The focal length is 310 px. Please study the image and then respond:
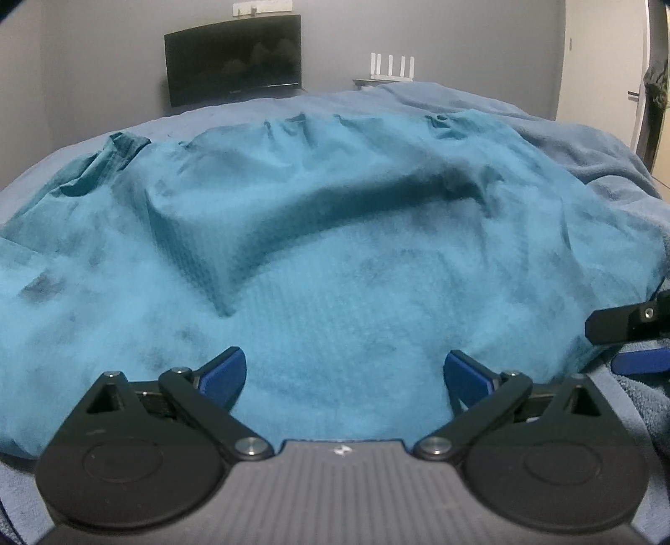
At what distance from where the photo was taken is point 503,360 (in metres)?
0.158

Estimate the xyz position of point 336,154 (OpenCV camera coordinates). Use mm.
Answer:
(2, -103, 241)

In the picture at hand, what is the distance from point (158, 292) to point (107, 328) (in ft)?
0.152

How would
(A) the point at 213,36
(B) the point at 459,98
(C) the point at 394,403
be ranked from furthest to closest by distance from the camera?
(A) the point at 213,36 > (B) the point at 459,98 > (C) the point at 394,403

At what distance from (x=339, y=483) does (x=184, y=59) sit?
1954mm

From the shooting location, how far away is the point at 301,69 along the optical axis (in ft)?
4.911

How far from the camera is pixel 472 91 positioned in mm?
1805

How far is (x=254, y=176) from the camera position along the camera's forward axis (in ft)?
0.768

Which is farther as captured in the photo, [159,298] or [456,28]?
[456,28]

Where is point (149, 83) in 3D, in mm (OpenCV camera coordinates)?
(-1161, -1240, 1406)

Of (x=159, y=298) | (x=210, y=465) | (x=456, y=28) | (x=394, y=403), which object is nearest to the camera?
(x=210, y=465)

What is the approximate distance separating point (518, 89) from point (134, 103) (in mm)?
2824

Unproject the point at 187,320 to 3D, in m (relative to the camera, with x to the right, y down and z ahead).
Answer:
(-0.093, 0.026, 0.182)

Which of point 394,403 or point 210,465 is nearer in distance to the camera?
point 210,465

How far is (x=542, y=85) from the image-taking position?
70.51 inches

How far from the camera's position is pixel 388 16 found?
1.417 meters

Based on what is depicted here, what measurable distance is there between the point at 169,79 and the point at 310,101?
121.7 centimetres

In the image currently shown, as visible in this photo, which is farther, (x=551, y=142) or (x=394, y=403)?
(x=551, y=142)

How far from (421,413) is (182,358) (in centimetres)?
13.6

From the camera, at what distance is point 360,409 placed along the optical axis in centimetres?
14.5

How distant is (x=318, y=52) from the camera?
152.6cm

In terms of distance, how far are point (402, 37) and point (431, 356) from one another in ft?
7.044

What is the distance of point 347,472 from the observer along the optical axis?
5.4 cm
